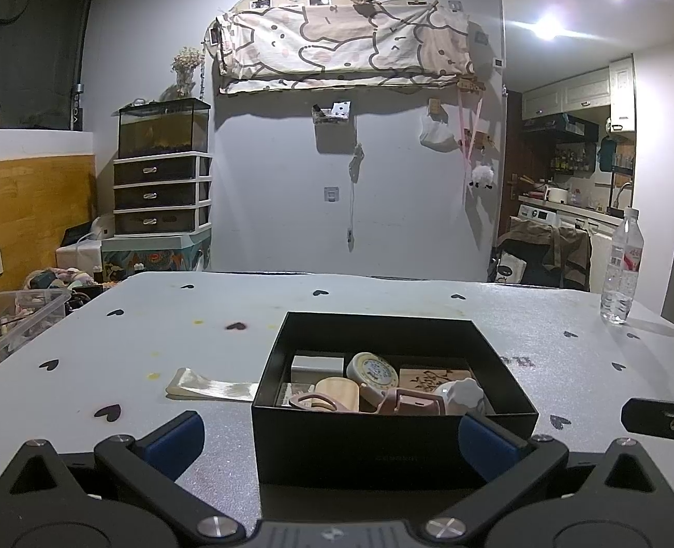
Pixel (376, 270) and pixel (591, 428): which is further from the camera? pixel (376, 270)
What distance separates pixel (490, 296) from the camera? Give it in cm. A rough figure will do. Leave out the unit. 71
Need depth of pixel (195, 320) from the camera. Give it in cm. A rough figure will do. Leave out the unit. 53
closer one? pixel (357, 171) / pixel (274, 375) pixel (274, 375)
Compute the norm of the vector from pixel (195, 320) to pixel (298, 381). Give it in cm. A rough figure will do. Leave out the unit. 25
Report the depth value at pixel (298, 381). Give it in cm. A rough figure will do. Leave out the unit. 36
